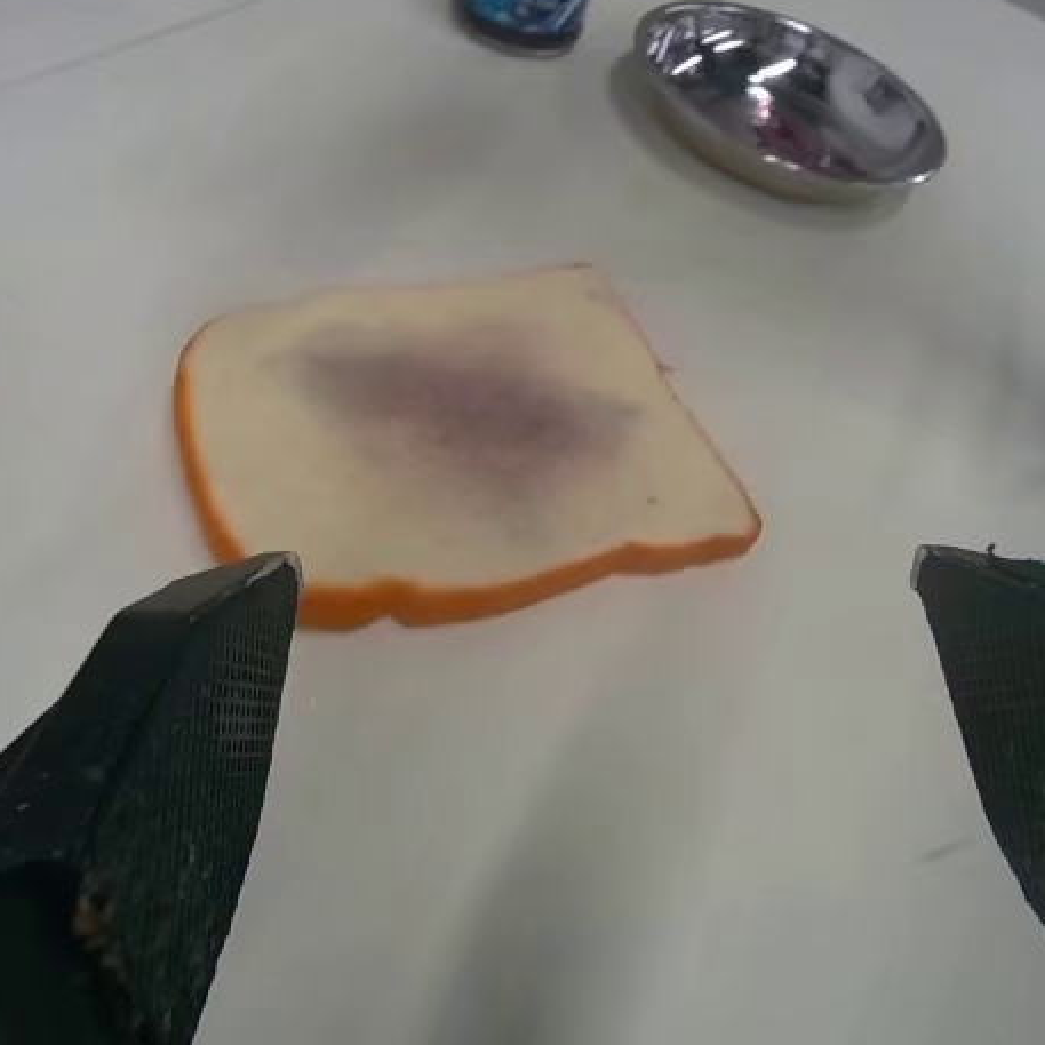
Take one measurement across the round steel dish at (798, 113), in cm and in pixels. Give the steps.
Physical size ≈ 13.4 cm
Edges: (639, 28), (923, 180)
Size in pixels = √((923 − 639)² + (180 − 28)²) = 322 px
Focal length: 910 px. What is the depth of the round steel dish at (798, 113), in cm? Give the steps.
Distance from the camera = focal length × physical size ÷ size in pixels = 910 × 13.4 ÷ 322 = 37.9 cm
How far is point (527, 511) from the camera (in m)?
0.220
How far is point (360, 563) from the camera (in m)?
0.197
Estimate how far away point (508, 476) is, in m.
0.224
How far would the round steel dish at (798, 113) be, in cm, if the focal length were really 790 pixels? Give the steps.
Distance from the camera = focal length × physical size ÷ size in pixels = 790 × 13.4 ÷ 322 = 32.9 cm
